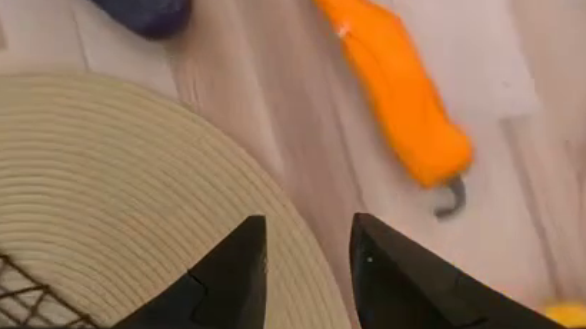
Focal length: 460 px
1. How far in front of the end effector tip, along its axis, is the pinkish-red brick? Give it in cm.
I can't find the pinkish-red brick in this picture.
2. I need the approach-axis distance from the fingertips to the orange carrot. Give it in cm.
11.7 cm
